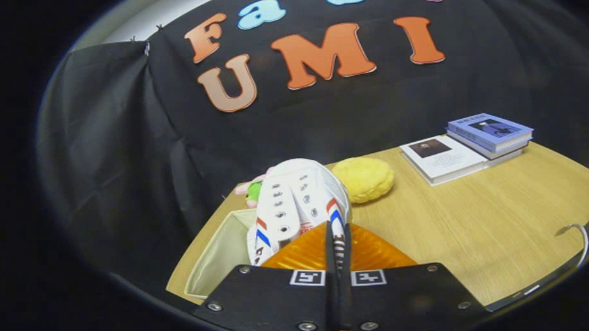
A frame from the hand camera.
What is the depth value of the point at (288, 154), in cm? Leave out the unit.
95
The point at (478, 87): less than 40 cm from camera?
No
What's the depth to the point at (357, 4), in cm? Leave out the unit.
58
